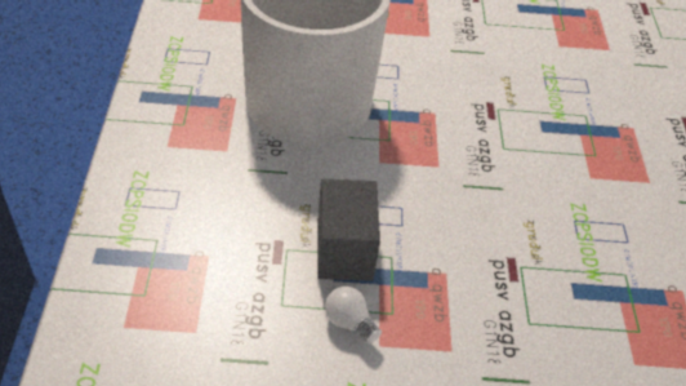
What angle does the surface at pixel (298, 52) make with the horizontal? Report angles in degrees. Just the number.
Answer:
89
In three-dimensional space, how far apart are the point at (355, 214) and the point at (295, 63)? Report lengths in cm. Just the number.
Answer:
11.4
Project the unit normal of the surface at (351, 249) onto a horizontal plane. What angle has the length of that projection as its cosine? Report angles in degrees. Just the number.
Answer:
0
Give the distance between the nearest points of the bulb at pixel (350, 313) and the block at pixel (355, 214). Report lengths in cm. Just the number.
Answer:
1.6
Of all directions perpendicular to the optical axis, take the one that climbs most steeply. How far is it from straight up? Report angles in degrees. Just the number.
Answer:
48
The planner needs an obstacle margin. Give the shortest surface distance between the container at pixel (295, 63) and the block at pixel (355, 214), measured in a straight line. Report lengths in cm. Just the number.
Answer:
7.1
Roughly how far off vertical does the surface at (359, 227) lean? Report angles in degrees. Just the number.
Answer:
90
